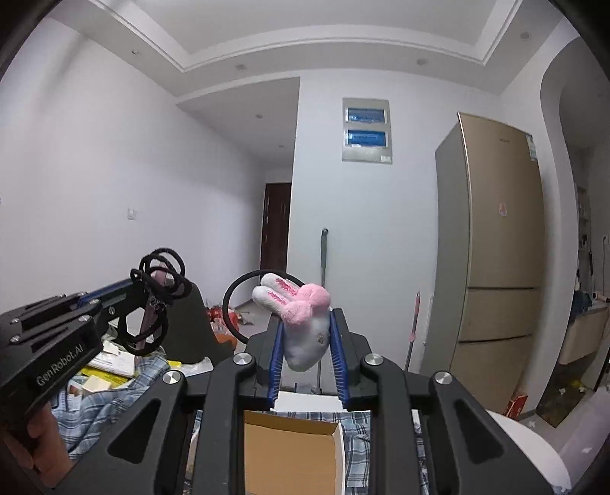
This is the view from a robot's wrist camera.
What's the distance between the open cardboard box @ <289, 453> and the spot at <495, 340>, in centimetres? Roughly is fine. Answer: 104
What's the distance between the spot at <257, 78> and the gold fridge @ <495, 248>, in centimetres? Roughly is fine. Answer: 202
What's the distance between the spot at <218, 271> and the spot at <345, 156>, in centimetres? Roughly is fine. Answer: 224
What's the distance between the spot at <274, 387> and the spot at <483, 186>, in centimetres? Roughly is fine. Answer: 112
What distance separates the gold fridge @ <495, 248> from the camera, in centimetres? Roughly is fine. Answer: 77
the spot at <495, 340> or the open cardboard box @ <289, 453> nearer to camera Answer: open cardboard box @ <289, 453>
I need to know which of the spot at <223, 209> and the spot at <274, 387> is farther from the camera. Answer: spot at <223, 209>
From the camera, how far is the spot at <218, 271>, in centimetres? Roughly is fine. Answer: 293
